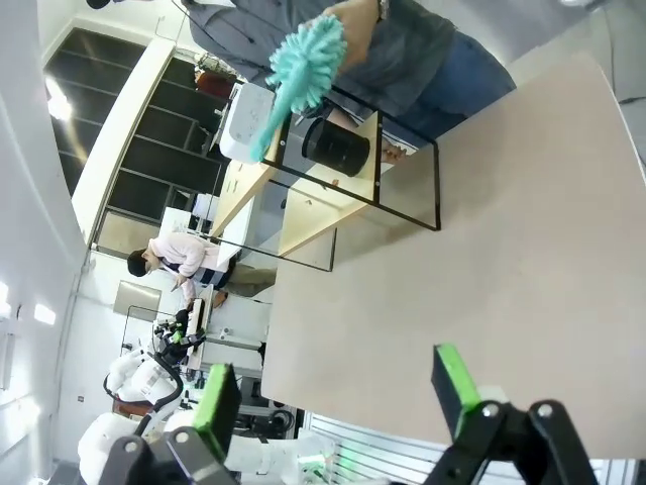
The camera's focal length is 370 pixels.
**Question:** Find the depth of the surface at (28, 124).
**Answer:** 1963 mm

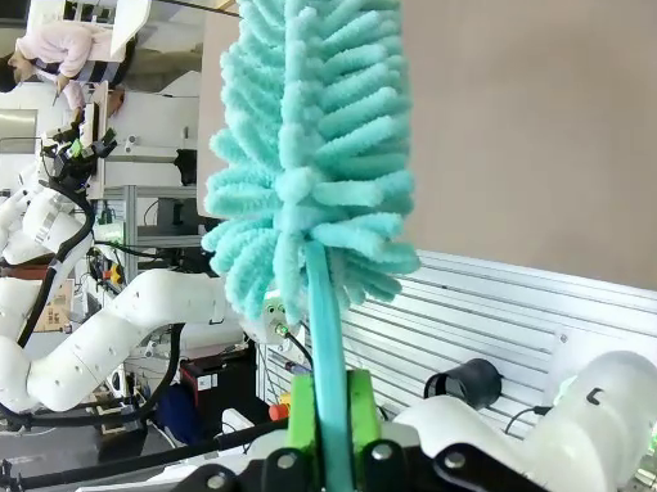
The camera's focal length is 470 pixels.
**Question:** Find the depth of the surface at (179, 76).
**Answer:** 2897 mm

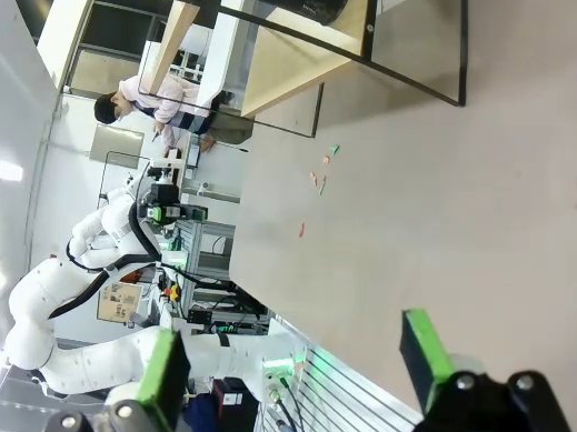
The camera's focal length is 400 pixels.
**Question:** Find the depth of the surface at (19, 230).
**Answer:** 4724 mm

